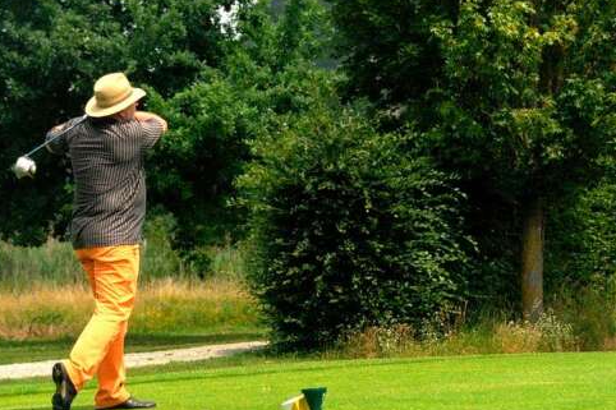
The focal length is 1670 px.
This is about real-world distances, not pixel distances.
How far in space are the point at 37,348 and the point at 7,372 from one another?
9198 mm

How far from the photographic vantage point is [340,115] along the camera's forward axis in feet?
85.6

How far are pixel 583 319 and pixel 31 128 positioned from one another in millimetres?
12217

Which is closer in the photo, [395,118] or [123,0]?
[395,118]

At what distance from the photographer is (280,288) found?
2563cm

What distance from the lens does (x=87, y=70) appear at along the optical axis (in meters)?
32.2

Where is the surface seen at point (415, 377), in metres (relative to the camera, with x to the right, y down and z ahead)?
(1.04, 1.66, 16.00)

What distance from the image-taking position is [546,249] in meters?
28.9

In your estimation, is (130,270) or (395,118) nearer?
(130,270)

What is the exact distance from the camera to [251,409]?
498 inches

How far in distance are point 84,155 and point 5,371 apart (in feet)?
37.5

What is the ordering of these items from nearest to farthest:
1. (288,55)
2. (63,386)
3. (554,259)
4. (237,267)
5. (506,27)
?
(63,386) → (506,27) → (554,259) → (288,55) → (237,267)

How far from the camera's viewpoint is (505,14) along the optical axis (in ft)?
80.4

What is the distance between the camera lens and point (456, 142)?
1032 inches

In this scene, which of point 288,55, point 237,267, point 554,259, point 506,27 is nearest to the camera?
point 506,27

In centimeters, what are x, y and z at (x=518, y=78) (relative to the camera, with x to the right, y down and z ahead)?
(319, -192, 2526)

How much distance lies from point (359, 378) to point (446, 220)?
10505 millimetres

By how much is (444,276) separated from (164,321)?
14.8 meters

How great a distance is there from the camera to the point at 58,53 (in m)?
31.9

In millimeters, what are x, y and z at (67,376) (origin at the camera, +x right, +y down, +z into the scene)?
(-1764, 1258, 12391)

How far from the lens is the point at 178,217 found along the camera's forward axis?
34.9 meters

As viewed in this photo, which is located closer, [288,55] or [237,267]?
[288,55]

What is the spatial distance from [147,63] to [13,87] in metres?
2.62
